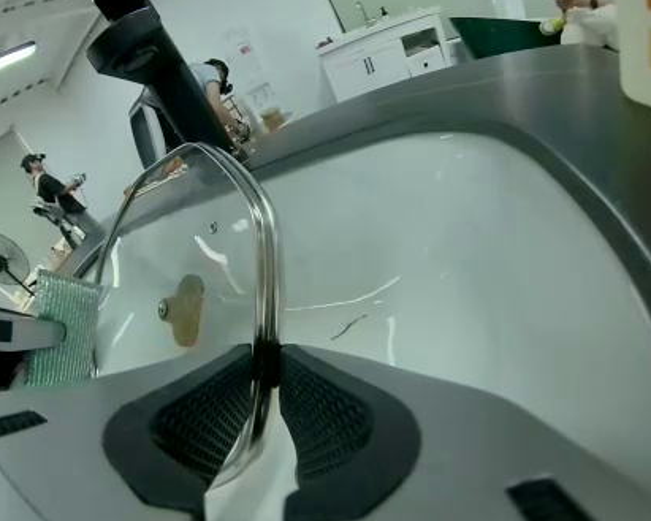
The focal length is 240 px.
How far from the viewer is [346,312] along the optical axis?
211 mm

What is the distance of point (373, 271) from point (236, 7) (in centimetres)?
267.4

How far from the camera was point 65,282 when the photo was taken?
157mm

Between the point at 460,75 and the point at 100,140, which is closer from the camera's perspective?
the point at 460,75

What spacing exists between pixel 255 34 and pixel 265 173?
248.0cm

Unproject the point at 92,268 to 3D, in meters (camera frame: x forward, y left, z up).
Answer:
(0.233, 0.315, -0.022)

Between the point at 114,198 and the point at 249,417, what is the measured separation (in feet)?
14.373

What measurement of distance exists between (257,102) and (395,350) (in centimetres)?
238.1

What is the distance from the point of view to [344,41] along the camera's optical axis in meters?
1.390

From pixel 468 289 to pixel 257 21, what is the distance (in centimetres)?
260.7

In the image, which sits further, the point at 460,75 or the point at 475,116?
the point at 460,75

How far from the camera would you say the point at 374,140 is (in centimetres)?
14.8

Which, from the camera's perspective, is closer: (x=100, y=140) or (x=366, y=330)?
(x=366, y=330)

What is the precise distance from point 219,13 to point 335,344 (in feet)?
9.106

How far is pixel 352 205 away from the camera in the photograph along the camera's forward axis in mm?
173

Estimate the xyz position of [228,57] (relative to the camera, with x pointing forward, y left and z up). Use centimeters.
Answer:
(157.7, 79.7, 184.3)

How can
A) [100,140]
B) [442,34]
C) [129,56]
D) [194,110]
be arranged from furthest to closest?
[100,140]
[442,34]
[194,110]
[129,56]

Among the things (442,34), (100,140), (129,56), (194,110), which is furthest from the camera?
(100,140)

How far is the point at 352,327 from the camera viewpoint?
0.206 meters

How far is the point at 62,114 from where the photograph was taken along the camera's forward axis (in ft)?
5.721

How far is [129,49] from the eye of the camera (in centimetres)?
9.7

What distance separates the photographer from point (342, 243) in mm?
188

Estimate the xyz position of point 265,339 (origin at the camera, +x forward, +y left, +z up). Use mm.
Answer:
(110, 27, -38)
